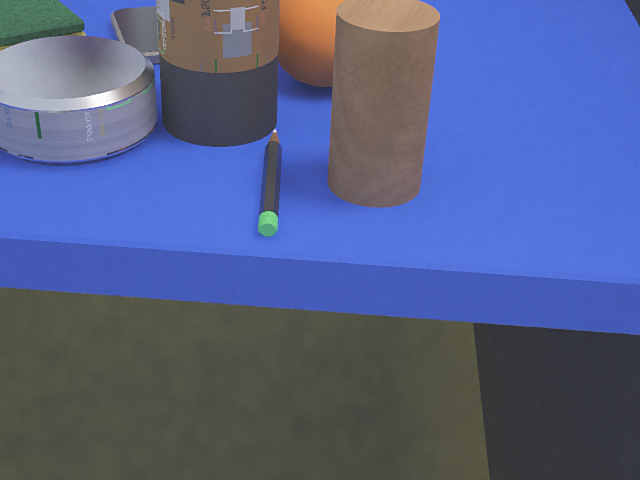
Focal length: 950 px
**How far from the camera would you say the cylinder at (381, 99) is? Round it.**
About 16 inches

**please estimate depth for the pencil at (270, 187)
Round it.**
About 17 inches

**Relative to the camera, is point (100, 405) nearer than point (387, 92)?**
Nope

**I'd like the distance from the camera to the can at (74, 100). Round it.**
About 17 inches

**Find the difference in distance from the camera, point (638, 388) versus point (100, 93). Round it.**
About 14 inches

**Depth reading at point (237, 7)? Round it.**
About 17 inches

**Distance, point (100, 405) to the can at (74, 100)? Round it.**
About 50 inches

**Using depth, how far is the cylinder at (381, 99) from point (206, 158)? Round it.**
About 4 inches

